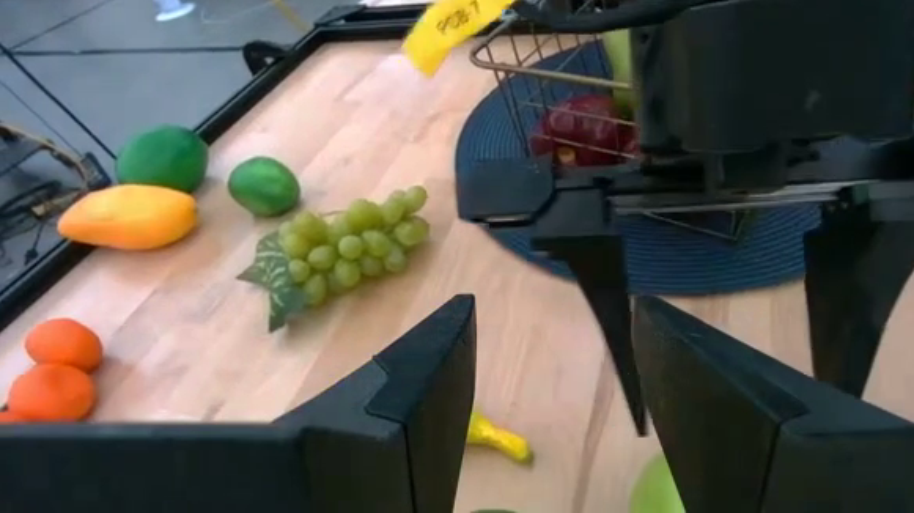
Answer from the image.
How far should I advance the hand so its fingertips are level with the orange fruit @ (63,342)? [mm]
approximately 206 millimeters
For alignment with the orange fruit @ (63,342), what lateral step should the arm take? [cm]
left 31.8 centimeters
